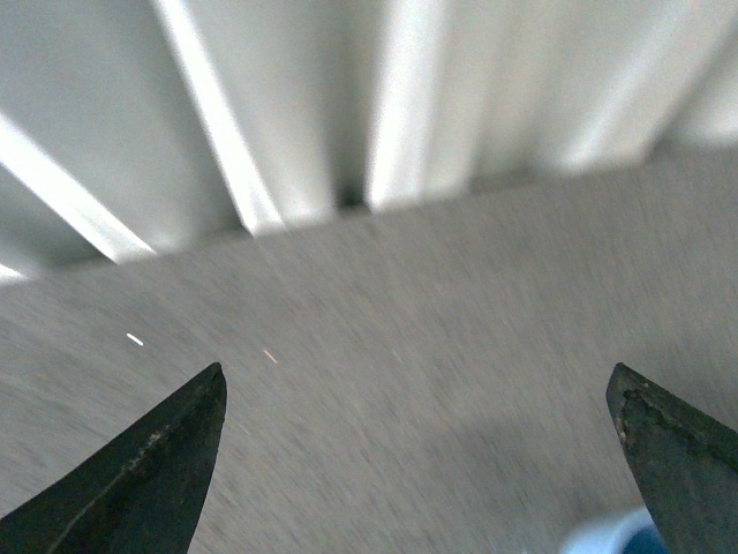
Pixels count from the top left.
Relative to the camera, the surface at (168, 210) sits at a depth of 41.3 cm.
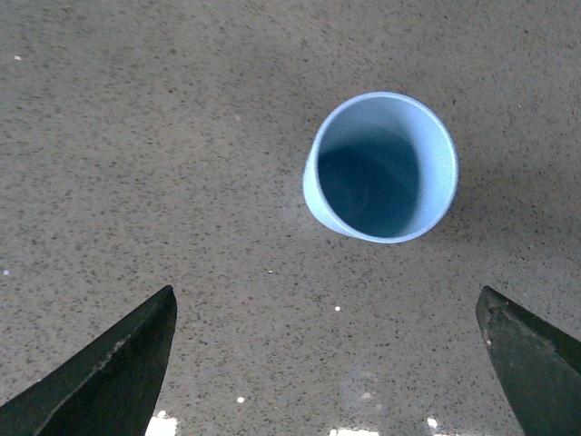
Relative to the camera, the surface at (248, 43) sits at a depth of 29.0 cm.
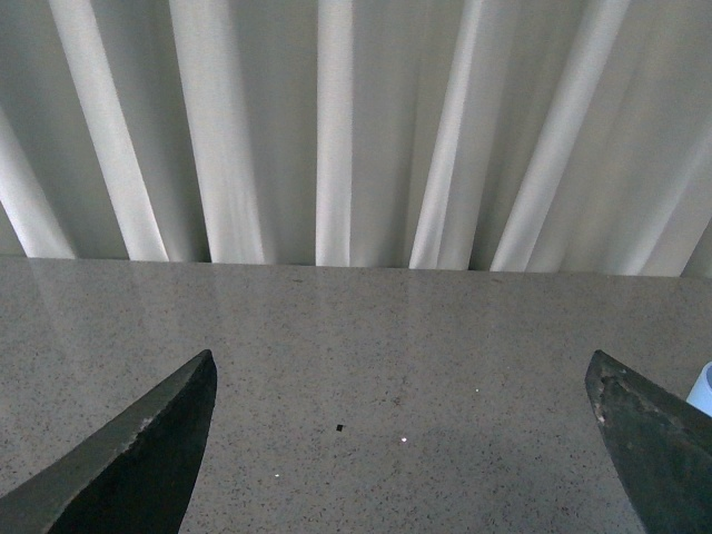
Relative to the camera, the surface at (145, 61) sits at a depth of 51.2 cm.
